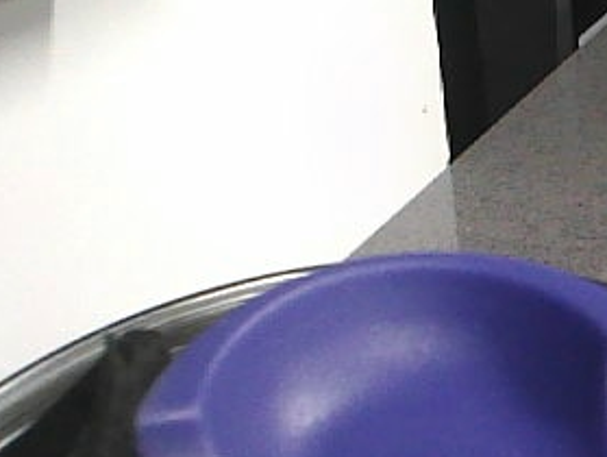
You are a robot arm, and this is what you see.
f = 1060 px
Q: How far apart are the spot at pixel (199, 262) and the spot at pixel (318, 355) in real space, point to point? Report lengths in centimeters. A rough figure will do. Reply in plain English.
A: About 58 centimeters, straight-line.
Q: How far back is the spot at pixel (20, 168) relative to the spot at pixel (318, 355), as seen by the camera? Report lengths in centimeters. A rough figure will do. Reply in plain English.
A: Roughly 44 centimeters.
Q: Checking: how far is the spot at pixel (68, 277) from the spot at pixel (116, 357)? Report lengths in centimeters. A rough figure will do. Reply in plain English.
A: Looks like 50 centimeters.
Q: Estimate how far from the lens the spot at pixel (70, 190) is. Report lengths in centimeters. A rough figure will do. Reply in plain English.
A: Approximately 58 centimeters.
